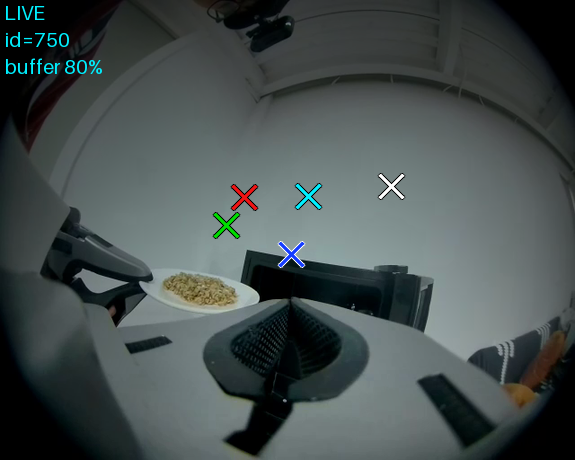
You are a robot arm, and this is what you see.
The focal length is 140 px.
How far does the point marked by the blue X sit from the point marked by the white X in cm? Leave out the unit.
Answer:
69.9
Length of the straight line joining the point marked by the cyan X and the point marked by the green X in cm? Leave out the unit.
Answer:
62.7
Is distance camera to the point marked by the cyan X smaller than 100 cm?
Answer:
yes
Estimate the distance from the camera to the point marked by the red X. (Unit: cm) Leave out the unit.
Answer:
95.9
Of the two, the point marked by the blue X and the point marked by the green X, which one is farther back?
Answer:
point marked by the green X
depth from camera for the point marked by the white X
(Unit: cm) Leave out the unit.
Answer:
64.0
